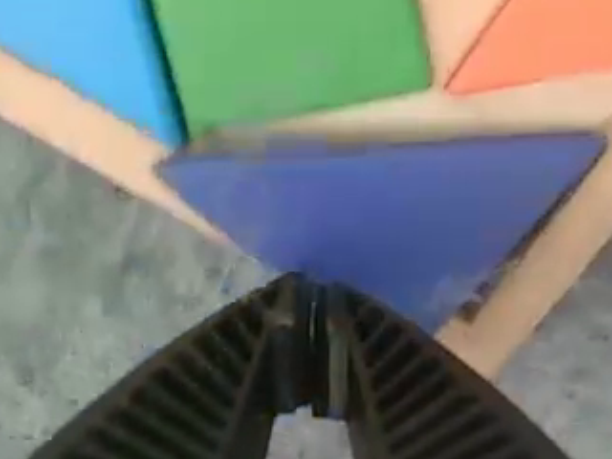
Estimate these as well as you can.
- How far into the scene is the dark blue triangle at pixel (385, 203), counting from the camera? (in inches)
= 5.3
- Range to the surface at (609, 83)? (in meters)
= 0.128
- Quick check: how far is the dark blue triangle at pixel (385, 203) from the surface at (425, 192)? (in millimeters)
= 6
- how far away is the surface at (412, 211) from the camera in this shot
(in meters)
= 0.134
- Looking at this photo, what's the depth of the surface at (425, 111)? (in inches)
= 5.2
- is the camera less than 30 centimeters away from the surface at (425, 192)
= Yes
